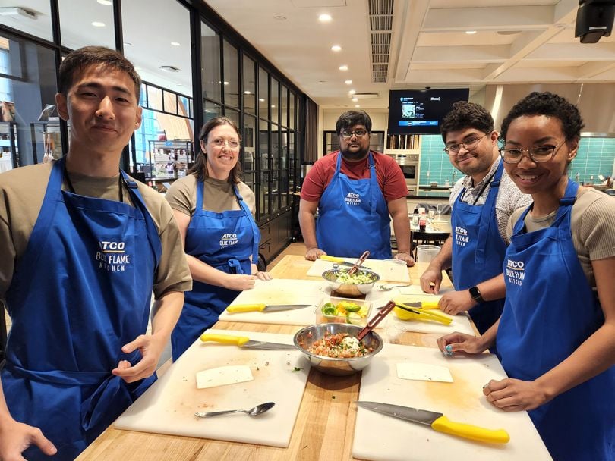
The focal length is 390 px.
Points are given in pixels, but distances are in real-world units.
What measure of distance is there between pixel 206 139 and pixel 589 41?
2692 millimetres

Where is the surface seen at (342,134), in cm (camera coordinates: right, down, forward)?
(22, -61, 249)

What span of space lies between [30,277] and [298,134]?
7.58 meters

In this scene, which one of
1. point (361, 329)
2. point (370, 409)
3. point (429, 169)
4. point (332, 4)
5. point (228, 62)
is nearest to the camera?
point (370, 409)

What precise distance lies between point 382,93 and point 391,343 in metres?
7.44

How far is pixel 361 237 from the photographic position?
2447 mm

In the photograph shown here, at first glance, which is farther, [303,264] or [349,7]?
[349,7]

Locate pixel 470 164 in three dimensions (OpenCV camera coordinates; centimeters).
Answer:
(72, -29, 173)

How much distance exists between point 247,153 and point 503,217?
3.94m

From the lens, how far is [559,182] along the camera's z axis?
113 centimetres

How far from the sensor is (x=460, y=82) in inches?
253

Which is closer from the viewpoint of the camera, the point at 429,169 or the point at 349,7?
the point at 349,7

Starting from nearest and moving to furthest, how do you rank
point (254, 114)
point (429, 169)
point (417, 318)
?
point (417, 318) < point (254, 114) < point (429, 169)

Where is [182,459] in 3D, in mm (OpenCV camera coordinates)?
(-250, 458, 781)

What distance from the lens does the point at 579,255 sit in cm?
103

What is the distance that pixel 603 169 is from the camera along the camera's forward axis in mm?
7332

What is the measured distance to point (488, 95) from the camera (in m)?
6.90

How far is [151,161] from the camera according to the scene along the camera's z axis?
4.25 m

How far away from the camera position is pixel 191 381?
1.03 meters

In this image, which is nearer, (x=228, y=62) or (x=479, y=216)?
(x=479, y=216)

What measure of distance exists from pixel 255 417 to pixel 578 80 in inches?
292

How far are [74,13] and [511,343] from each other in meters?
2.81

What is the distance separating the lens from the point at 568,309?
1.05 m
